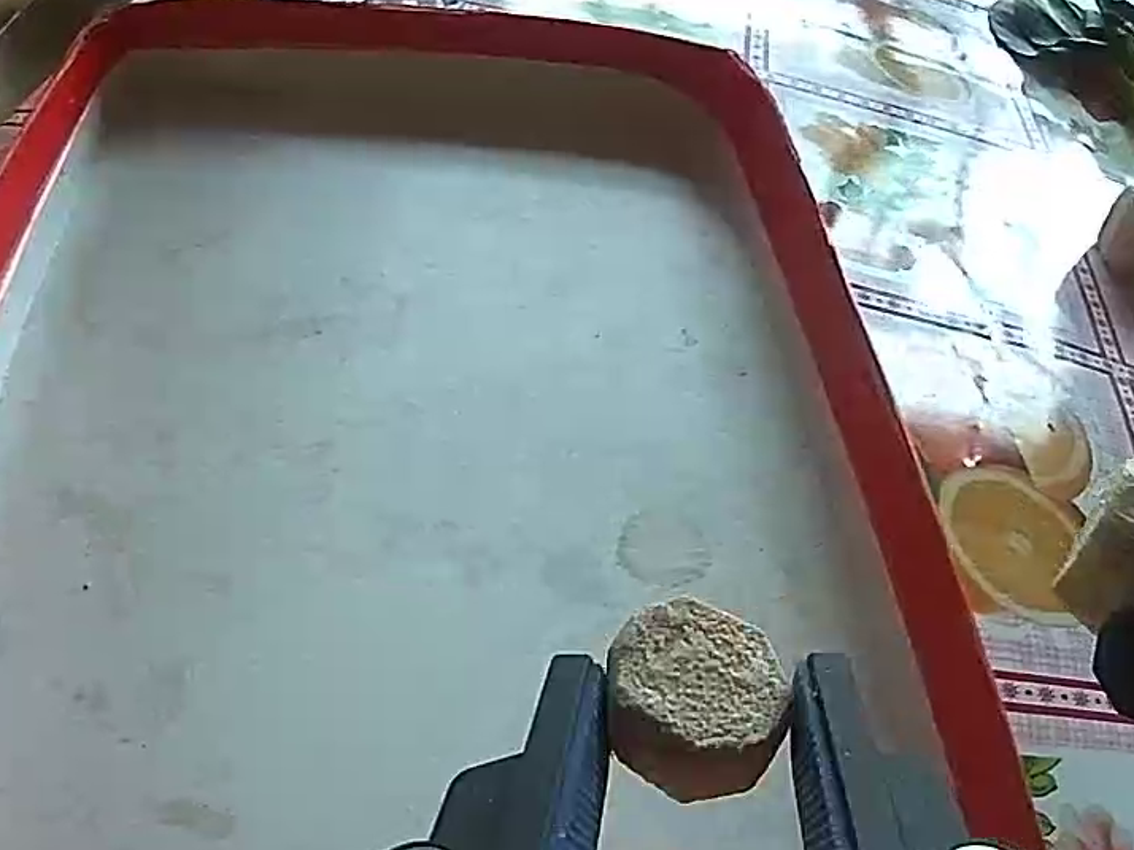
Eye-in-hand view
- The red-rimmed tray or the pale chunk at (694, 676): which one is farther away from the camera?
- the red-rimmed tray
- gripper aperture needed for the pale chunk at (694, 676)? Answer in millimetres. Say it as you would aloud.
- twenty-two millimetres
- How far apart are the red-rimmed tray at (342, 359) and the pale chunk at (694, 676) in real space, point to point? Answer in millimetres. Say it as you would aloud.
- one hundred thirty-five millimetres
